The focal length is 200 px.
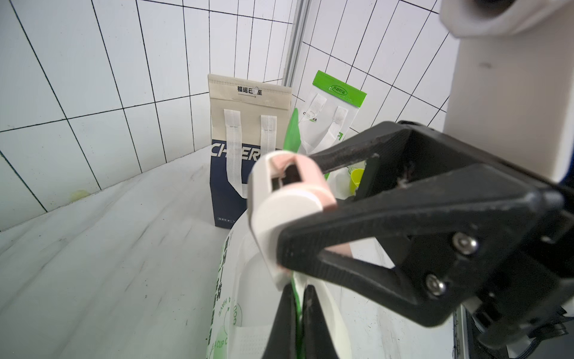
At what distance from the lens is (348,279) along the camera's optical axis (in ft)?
0.259

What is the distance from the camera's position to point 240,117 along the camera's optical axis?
30.5 centimetres

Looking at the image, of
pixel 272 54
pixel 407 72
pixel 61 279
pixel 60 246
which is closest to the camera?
pixel 61 279

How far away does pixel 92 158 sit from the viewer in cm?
37.8

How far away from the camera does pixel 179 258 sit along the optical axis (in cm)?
34.6

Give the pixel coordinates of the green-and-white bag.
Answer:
(223,298)

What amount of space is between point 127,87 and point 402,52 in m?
0.639

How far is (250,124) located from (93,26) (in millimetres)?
262

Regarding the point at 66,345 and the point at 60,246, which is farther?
the point at 60,246

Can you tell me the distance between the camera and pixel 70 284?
0.925 ft

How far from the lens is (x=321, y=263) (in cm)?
7.5

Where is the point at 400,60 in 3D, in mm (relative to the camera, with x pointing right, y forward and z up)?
(282, 553, 308)

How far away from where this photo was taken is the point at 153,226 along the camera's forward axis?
1.217 feet

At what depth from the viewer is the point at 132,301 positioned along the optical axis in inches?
11.37

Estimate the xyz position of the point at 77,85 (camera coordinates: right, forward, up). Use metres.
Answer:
(-0.342, 0.314, 0.138)

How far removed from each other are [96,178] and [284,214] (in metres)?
0.514

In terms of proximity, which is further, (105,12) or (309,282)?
(105,12)

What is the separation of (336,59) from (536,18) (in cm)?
65.2
